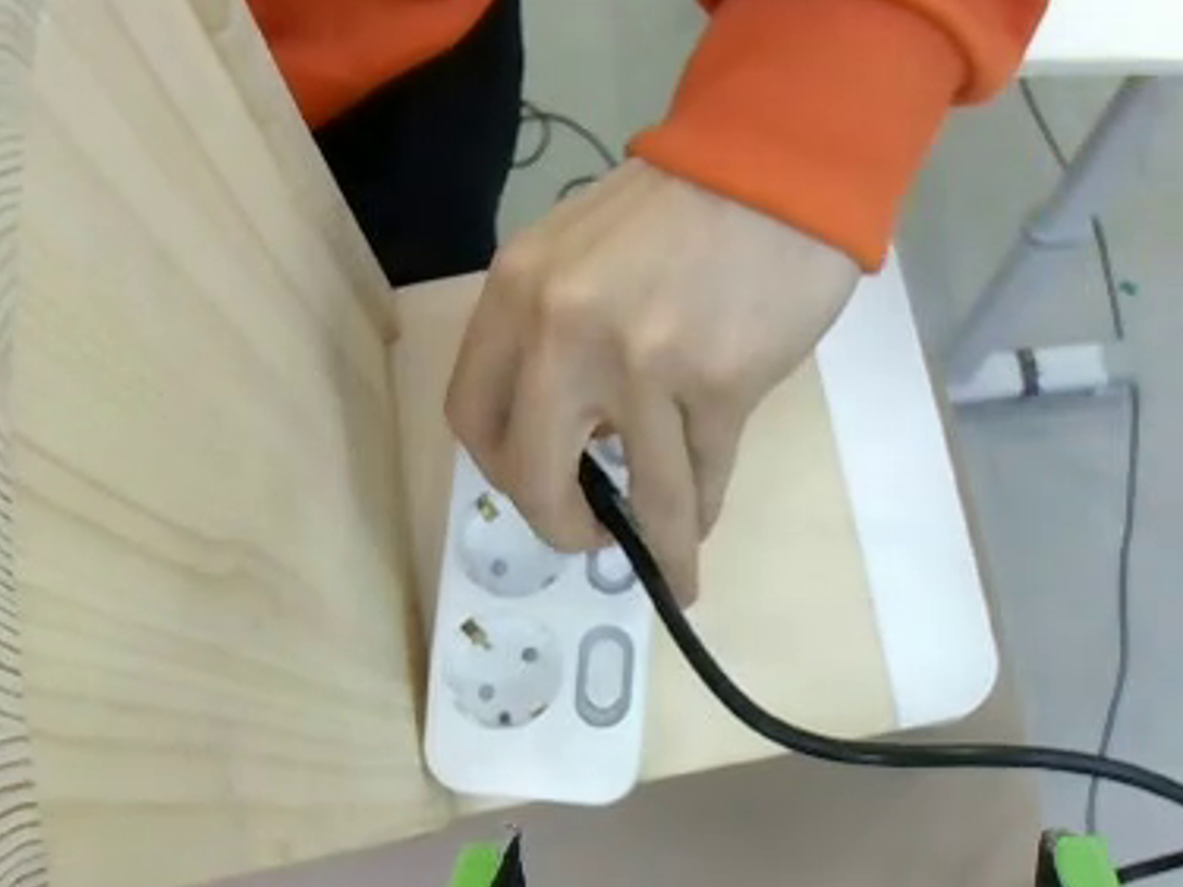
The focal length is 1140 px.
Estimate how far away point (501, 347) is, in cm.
28.0
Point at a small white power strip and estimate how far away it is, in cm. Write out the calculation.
Location: (542, 633)
Endpoints: (435, 622), (648, 642)
Apparent size = sqrt((648 - 435)^2 + (642 - 622)^2) = 214 px
True size: about 6.9 cm
Depth = focal length * true size / apparent size = 1140 * 6.9 / 214 = 36.8 cm
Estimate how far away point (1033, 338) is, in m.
1.472
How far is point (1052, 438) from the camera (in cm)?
144.8
